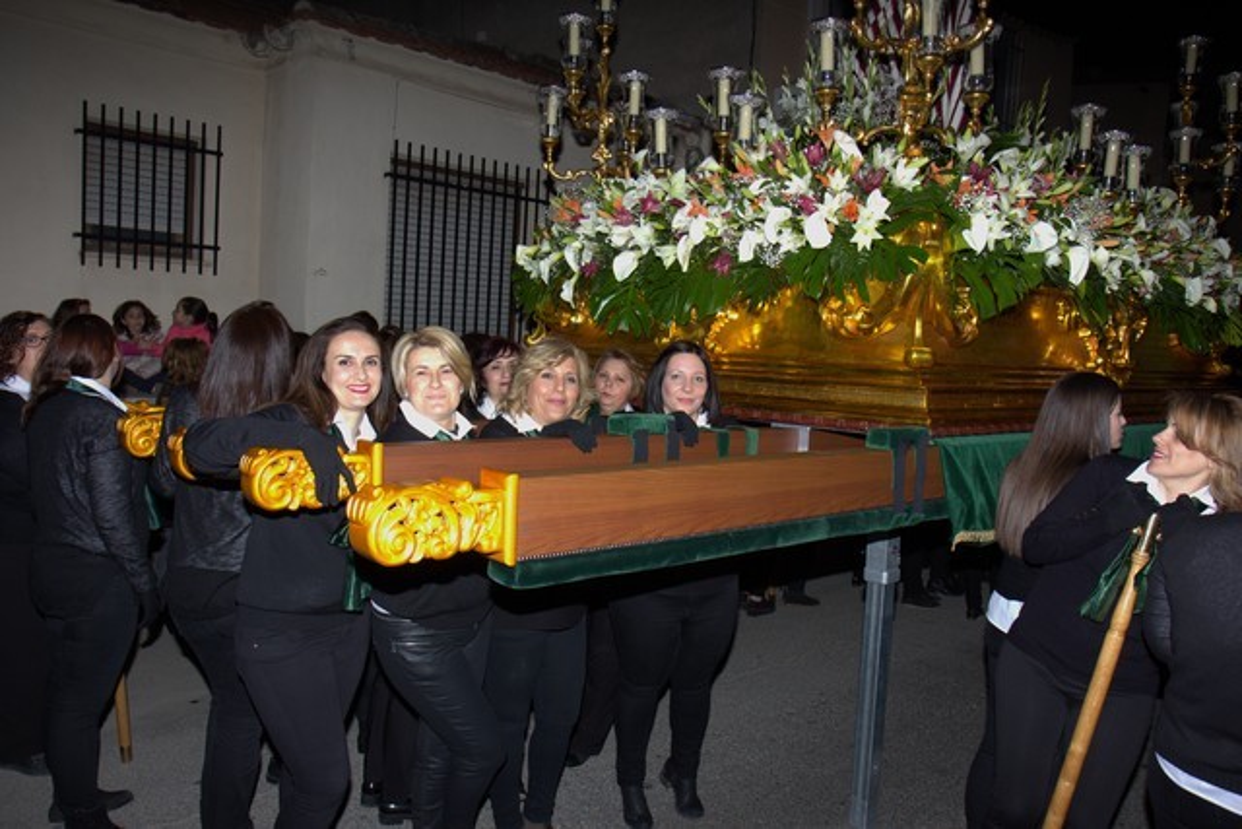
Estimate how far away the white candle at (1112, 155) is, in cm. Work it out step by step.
Edge pixels: (1115, 132), (1111, 178)
Real size ≈ 20.7 cm
Apparent size = √((1115 - 1111)² + (178 - 132)²) = 46 px
Focal length ≈ 950 px
Depth = focal length · real size / apparent size = 950 · 20.7 / 46 = 427.5 cm
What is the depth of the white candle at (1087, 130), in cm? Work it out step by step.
Edge pixels: (1088, 104), (1084, 151)
Real size ≈ 22.6 cm
Apparent size = √((1088 - 1084)² + (151 - 104)²) = 47 px
Depth = focal length · real size / apparent size = 950 · 22.6 / 47 = 456.8 cm
